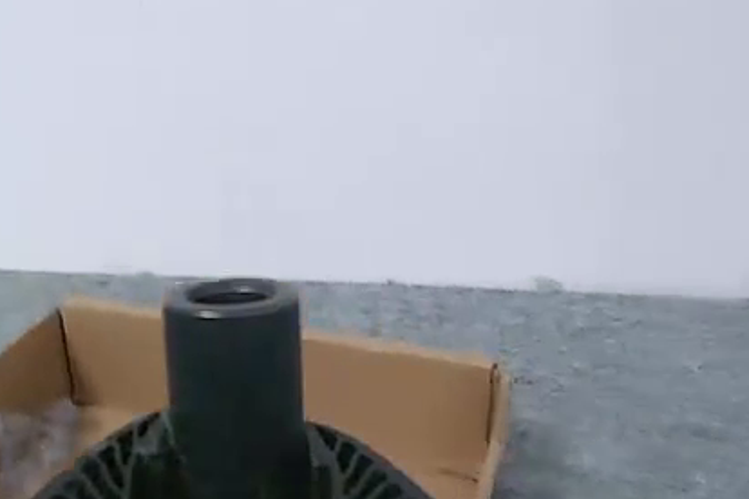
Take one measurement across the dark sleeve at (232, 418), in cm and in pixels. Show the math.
Real size ≈ 1.9 cm
Opposite edges: (167, 423), (304, 414)
Size in the image = √((304 − 167)² + (423 − 414)²) = 137 px
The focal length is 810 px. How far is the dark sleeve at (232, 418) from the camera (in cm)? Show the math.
Distance = focal length × real size ÷ size in the image = 810 × 1.9 ÷ 137 = 11.2 cm
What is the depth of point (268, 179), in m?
0.373
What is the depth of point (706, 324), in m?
0.323
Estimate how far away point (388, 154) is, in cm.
35.4
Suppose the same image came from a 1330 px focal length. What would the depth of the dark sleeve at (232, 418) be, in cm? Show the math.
Distance = focal length × real size ÷ size in the image = 1330 × 1.9 ÷ 137 = 18.4 cm
